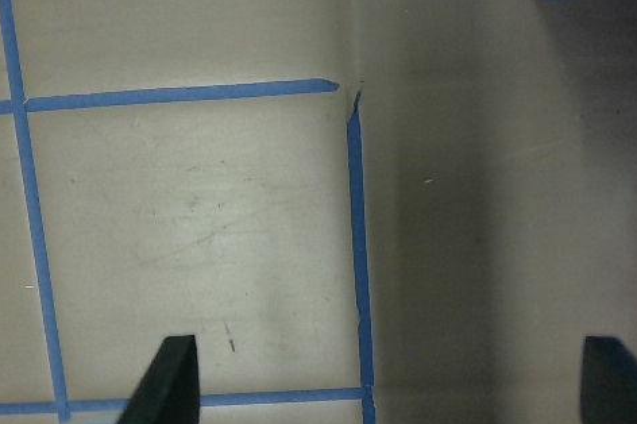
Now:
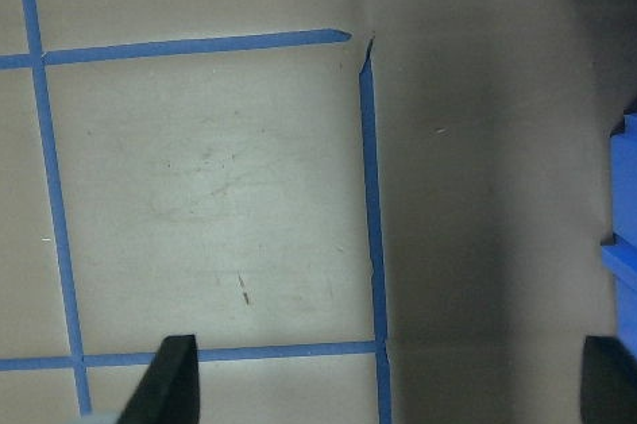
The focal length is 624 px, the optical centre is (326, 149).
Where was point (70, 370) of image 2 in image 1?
[54, 415]
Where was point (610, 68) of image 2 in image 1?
[599, 121]
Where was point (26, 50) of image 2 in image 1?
[8, 96]
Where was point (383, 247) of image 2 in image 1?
[370, 296]
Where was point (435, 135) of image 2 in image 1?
[423, 186]
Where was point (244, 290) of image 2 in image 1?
[230, 338]
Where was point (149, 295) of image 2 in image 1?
[134, 341]
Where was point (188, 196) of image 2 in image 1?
[173, 244]
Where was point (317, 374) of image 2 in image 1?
[303, 420]
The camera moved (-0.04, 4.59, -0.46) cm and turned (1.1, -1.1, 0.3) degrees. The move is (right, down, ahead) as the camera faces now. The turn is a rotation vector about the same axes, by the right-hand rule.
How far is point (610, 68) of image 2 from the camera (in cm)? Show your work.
Same point in image 1: (599, 121)
Lens distortion: small
Corrected for the turn = (599, 121) rotated by (-1.1, 1.1, -0.3) degrees = (613, 131)
Parallax in y = 131 - 68 = 63 px
Pixels from centre = 131 - 149 = -18 px
Depth = (focal length * move down - pixels from centre * move ahead) / parallax = (624 * 4.59 - (-18) * (-0.46)) / 63 = (2864.16 - 8.28) / 63 = 2855.88 / 63 = 45.3 cm
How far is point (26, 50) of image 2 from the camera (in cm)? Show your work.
Same point in image 1: (8, 96)
Lens distortion: small
Corrected for the turn = (8, 96) rotated by (-1.1, 1.1, -0.3) degrees = (23, 110)
Parallax in y = 110 - 50 = 60 px
Pixels from centre = 110 - 149 = -39 px
Depth = (focal length * move down - pixels from centre * move ahead) / parallax = (624 * 4.59 - (-39) * (-0.46)) / 60 = (2864.16 - 17.94) / 60 = 2846.22 / 60 = 47.4 cm
